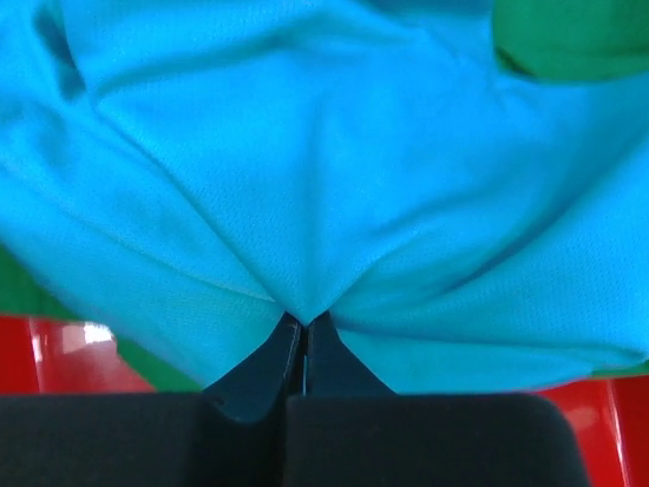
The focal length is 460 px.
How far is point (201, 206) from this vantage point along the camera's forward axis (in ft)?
0.406

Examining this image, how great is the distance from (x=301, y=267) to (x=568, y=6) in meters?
0.150

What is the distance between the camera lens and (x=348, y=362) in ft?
0.311

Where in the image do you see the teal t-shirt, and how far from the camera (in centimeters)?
(335, 179), 13.8 centimeters

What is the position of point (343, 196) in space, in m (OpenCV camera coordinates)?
(0.006, -0.014, 0.138)

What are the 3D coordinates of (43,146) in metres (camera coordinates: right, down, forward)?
(-0.075, -0.026, 0.123)

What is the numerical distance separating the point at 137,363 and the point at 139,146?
9.5 centimetres

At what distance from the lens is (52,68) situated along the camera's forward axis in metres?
0.123

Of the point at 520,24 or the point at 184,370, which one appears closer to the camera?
the point at 184,370

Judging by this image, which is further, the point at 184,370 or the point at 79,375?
the point at 79,375

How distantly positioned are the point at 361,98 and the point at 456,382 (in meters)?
0.095

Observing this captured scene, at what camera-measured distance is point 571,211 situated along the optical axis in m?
0.139

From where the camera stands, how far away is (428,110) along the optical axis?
15.9 centimetres

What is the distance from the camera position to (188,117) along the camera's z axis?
126mm

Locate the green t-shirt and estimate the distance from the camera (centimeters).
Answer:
[584,21], 17.8 centimeters

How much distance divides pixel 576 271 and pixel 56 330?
188mm

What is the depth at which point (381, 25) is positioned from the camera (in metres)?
0.149

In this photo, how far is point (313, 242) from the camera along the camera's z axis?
0.131 m

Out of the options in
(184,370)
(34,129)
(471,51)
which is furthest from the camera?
(471,51)
